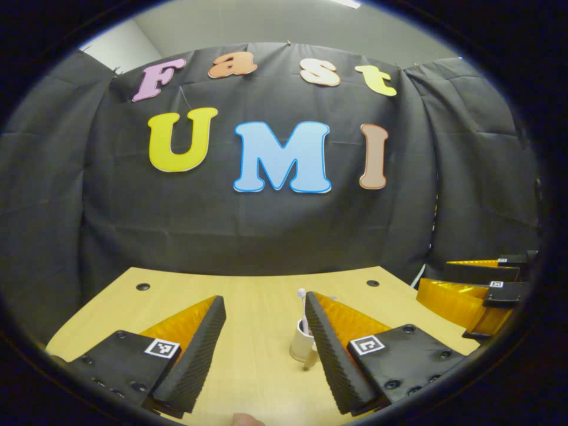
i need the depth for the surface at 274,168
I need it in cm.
Depth: 75.3 cm.
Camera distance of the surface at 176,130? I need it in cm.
Its depth is about 66.1 cm.
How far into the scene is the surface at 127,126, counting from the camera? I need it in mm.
I'd say 590 mm.
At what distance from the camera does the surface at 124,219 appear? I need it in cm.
Estimated at 65.0 cm.
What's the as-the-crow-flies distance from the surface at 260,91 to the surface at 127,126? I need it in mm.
About 678 mm, straight-line.
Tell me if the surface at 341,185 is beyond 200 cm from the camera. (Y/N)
N
